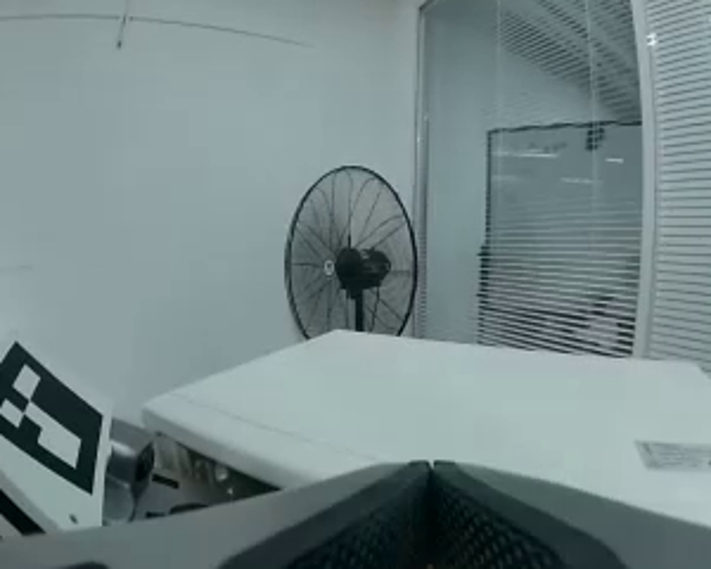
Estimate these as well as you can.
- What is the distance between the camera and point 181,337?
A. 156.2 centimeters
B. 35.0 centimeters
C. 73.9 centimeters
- A.
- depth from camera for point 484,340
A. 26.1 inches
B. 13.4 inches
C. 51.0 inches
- C.
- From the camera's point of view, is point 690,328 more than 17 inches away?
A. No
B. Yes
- B.
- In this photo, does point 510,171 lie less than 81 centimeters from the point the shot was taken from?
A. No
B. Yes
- A.
